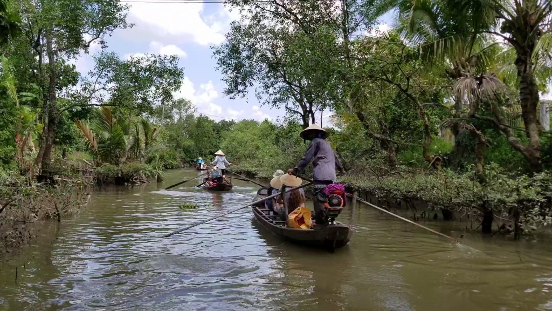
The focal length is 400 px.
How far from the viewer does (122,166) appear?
1981cm

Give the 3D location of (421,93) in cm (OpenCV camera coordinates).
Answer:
(503, -216, 1391)

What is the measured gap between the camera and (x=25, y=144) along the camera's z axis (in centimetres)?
1291

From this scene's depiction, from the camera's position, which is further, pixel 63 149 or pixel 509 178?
pixel 63 149

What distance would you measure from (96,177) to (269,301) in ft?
53.8

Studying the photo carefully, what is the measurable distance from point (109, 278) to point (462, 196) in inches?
249

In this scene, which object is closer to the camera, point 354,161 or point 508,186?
point 508,186

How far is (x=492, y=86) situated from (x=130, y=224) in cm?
948

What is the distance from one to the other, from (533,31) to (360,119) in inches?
274

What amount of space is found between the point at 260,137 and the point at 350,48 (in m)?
29.0

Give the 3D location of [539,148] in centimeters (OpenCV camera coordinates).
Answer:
(580, -15, 883)

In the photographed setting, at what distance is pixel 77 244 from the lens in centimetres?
731

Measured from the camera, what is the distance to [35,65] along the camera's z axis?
12367mm

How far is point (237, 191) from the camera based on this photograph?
19016mm

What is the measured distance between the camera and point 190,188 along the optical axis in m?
20.1

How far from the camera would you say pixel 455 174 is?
859 centimetres

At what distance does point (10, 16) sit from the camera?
3.76 meters

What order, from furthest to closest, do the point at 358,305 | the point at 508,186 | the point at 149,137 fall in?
the point at 149,137
the point at 508,186
the point at 358,305

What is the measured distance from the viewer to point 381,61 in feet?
33.0

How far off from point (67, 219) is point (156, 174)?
41.6 feet

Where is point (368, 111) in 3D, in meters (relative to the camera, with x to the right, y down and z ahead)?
(3.29, -1.56, 14.29)

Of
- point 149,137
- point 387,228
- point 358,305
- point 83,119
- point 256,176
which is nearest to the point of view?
point 358,305

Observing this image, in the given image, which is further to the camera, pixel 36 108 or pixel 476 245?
pixel 36 108
